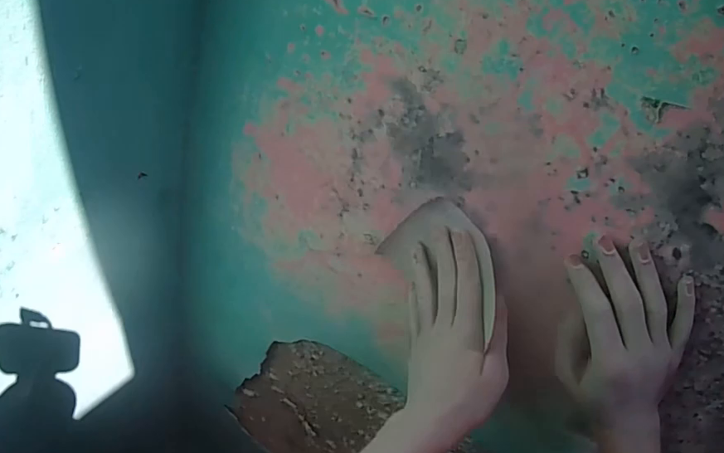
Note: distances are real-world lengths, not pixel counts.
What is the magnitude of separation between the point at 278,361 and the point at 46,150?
0.473 metres

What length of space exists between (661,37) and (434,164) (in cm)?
19.7

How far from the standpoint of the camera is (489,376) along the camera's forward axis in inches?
14.85

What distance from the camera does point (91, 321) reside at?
532 mm

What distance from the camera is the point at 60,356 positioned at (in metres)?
0.487

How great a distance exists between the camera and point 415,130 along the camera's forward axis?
381 millimetres

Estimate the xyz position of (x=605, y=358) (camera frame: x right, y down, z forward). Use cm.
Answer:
(17.5, 9.0, 32.6)

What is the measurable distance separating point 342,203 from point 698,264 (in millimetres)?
306

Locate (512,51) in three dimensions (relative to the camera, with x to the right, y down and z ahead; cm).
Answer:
(9.6, -11.3, 30.4)

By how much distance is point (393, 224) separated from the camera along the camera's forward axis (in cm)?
44.0

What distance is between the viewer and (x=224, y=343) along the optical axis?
76.4 cm

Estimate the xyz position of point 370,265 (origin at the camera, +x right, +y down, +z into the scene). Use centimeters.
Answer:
(0.8, 3.7, 48.9)

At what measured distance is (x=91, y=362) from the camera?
1.851 feet

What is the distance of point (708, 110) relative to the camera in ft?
0.816

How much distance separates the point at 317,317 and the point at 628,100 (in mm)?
413

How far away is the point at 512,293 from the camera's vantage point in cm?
41.2
